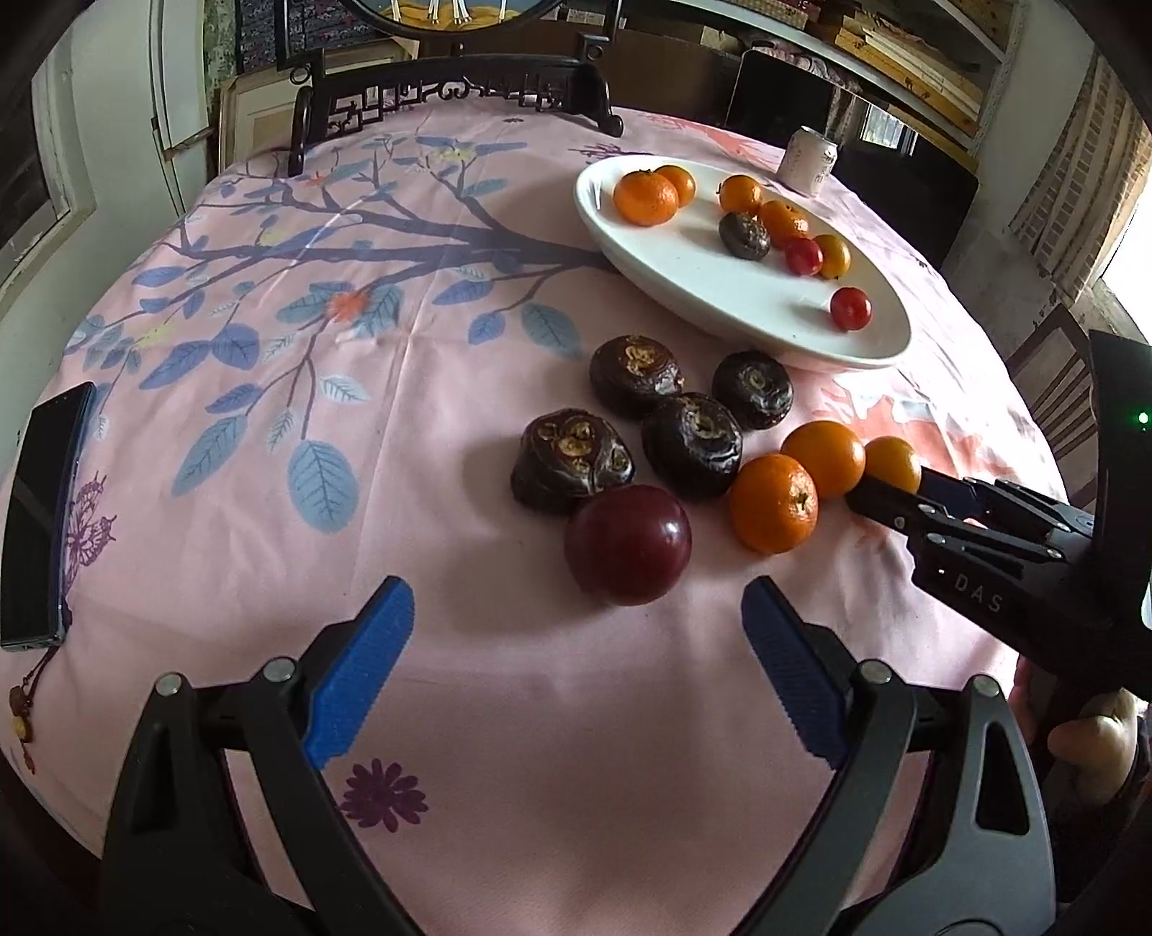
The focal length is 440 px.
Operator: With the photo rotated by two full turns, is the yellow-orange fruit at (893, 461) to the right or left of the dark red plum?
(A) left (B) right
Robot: (B) right
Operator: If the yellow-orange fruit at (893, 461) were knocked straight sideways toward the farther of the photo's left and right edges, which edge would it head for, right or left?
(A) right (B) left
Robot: (B) left
